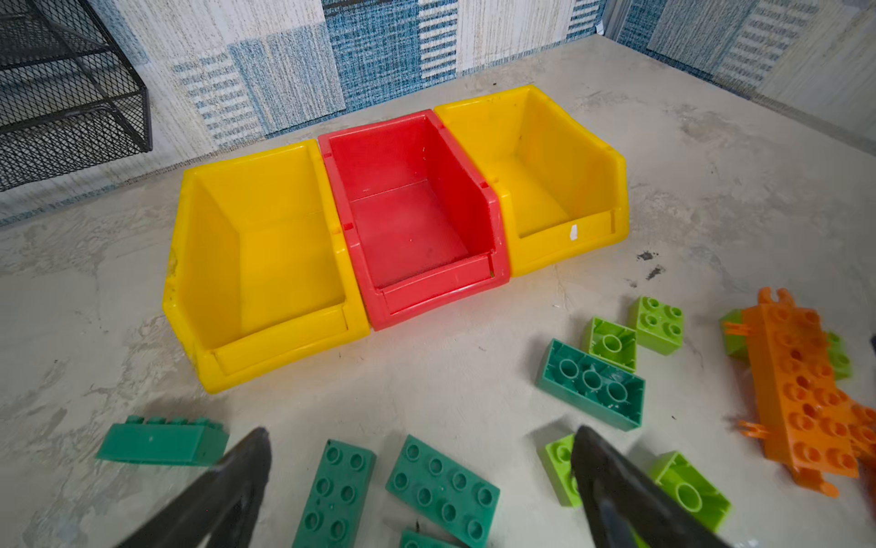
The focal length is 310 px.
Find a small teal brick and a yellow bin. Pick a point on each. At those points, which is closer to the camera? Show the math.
Small teal brick: pixel (576, 377), depth: about 22.2 cm
Yellow bin: pixel (555, 174), depth: about 33.2 cm
Compare the depths: 22.2 < 33.2
Answer: small teal brick
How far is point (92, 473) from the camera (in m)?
0.215
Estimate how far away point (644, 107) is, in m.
0.449
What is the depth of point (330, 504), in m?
0.182
